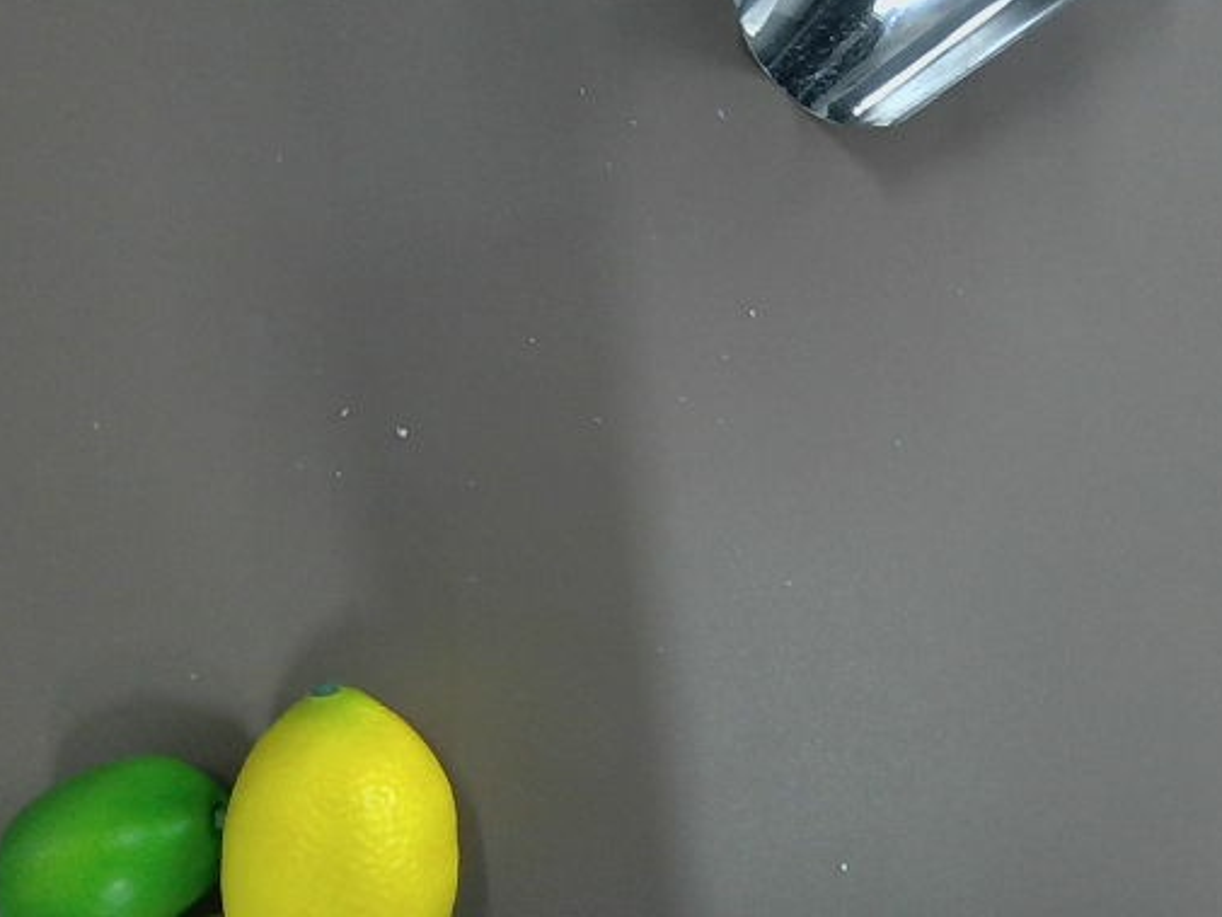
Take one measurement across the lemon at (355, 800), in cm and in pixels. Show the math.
Physical size ≈ 6.2 cm
Endpoints: (231, 800), (453, 800)
Size in pixels = 453 − 231 = 222 px
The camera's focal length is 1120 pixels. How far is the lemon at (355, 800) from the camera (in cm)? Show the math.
Distance from the camera = focal length × physical size ÷ size in pixels = 1120 × 6.2 ÷ 222 = 31.3 cm
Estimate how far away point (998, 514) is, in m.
0.354
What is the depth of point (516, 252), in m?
0.355
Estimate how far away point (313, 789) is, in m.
0.316
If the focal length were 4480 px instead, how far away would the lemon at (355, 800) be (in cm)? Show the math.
Distance from the camera = focal length × physical size ÷ size in pixels = 4480 × 6.2 ÷ 222 = 125.1 cm
